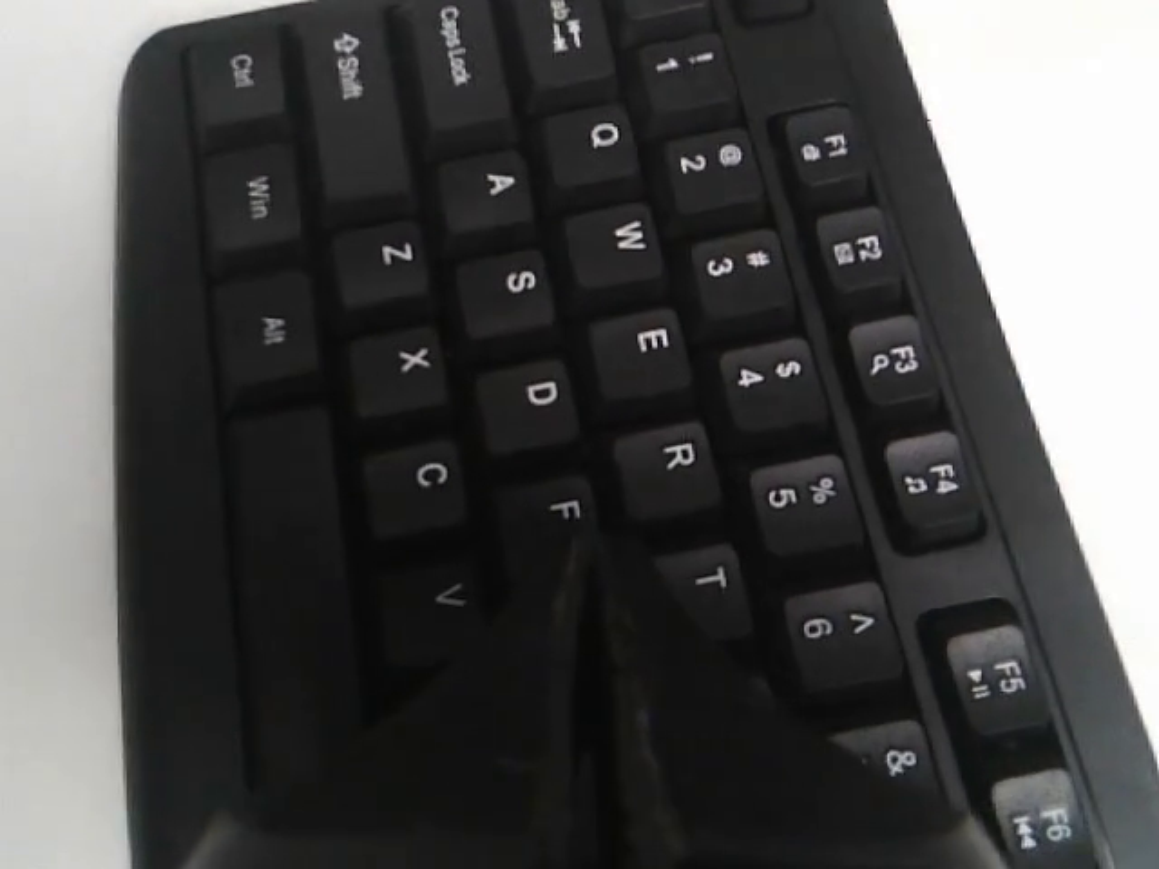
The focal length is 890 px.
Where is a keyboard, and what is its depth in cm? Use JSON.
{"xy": [545, 272], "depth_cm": 14.7}
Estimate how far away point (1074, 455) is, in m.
0.15
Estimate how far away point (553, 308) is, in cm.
14.4
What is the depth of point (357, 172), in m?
0.15
